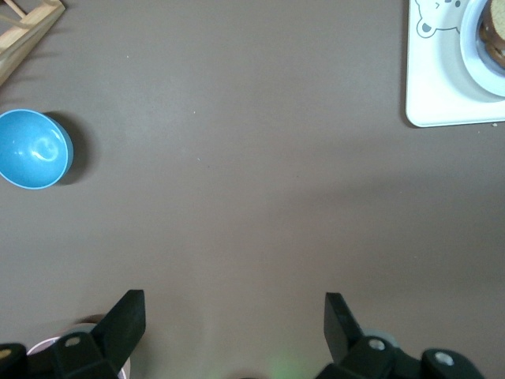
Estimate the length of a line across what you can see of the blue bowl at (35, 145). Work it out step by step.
Physical size ≈ 13.4 cm
Opposite edges: (36, 112), (36, 189)
Size in pixels = 189 - 112 = 77 px
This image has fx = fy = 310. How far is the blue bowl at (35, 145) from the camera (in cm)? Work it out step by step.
Distance = focal length * physical size / size in pixels = 310 * 13.4 / 77 = 53.9 cm
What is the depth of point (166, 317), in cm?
64.7
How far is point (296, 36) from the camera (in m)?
0.535
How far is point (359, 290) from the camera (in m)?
0.641
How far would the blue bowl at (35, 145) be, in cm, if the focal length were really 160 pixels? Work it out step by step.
Distance = focal length * physical size / size in pixels = 160 * 13.4 / 77 = 27.8 cm
